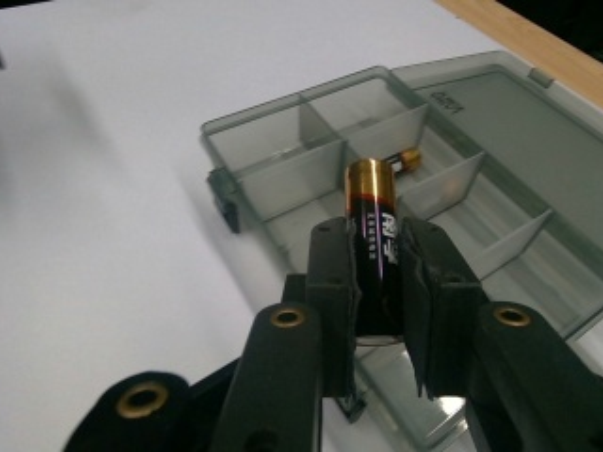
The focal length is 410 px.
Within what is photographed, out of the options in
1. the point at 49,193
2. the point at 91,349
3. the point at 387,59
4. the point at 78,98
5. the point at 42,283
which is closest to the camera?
the point at 91,349

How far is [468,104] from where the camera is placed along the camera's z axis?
0.290 m

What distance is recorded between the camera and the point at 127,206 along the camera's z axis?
0.257 m

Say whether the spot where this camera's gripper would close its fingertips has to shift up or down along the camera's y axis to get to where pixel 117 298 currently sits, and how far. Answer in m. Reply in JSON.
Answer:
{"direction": "down", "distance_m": 0.031}

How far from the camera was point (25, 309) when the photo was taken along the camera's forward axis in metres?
0.218

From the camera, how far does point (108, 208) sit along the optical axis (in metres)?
0.257

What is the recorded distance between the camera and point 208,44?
1.192 ft

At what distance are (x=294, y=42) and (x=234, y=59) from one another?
0.058 meters

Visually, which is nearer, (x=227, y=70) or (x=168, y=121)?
(x=168, y=121)

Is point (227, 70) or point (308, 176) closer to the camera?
point (308, 176)

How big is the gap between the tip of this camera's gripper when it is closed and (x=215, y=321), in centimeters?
12.6

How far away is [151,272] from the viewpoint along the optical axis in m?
0.230

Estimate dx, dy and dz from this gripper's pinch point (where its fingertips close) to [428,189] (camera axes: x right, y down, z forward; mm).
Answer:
(50, -26, 105)

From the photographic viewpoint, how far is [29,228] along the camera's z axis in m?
0.248

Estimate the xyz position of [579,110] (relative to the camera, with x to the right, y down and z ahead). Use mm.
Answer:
(220, -92, 303)

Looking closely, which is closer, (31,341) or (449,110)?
(31,341)

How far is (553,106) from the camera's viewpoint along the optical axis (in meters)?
0.302

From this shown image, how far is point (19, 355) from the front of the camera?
205 millimetres

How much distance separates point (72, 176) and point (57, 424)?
5.96 inches

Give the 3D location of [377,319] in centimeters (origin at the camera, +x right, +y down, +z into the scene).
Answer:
(1.6, 1.9, 8.3)

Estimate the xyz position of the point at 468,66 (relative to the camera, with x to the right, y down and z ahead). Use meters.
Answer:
(0.134, -0.127, 0.315)

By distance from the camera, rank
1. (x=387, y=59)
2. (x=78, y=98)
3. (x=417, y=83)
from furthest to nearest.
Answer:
(x=387, y=59)
(x=78, y=98)
(x=417, y=83)

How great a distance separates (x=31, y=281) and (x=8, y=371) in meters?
0.047

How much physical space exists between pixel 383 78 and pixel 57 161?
22.2 centimetres

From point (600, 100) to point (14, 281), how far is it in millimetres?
460

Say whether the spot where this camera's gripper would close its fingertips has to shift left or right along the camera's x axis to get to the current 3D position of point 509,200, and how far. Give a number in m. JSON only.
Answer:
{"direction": "right", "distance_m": 0.108}

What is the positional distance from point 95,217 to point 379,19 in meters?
0.310
